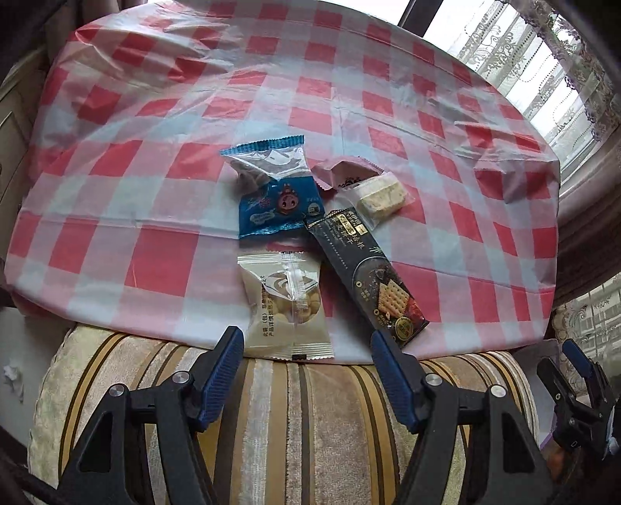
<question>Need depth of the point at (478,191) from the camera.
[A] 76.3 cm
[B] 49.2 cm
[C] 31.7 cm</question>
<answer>[C]</answer>
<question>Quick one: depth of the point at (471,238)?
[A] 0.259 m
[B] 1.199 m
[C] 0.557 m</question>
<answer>[A]</answer>
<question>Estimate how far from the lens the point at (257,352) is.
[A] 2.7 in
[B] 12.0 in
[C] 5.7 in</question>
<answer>[C]</answer>
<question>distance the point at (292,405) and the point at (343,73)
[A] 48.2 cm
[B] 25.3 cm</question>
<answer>[A]</answer>
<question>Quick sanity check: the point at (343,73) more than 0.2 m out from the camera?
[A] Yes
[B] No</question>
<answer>[A]</answer>
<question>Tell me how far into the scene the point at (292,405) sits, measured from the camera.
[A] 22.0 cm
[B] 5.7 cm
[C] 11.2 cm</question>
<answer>[C]</answer>
